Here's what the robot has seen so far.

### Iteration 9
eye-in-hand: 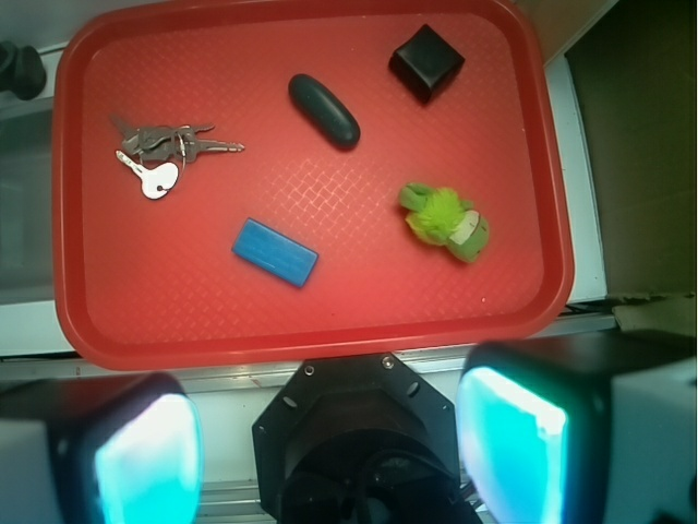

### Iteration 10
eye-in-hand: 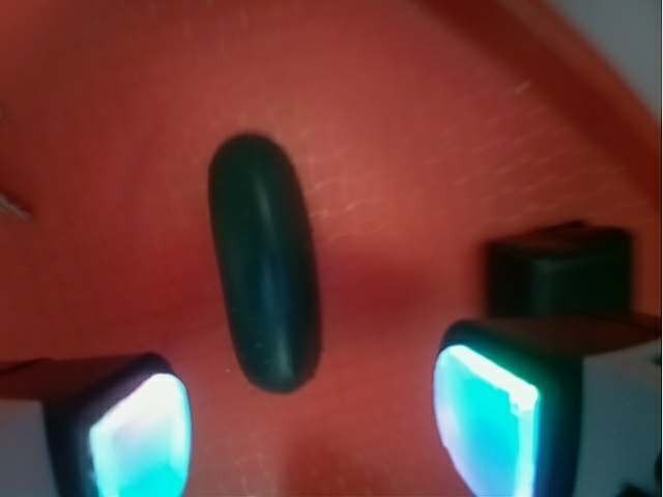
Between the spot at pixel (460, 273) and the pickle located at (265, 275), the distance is 7.0 cm.
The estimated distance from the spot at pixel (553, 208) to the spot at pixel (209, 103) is 12.5 cm.
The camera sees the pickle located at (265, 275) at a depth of 9.8 cm.
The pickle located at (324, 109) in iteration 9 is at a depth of 28.9 cm.
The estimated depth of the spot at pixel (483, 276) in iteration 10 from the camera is 12.1 cm.
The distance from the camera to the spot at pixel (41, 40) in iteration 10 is 10.0 cm.
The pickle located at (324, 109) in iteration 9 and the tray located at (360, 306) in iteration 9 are 16.3 cm apart.
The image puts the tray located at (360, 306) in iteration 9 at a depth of 29.4 cm.
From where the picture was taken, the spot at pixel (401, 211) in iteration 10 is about 11.6 cm away.
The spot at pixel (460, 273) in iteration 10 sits 12.1 cm from the camera.
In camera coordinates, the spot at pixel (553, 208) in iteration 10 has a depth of 12.0 cm.
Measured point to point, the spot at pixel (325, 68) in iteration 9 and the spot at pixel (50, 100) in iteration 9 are 25.8 cm apart.
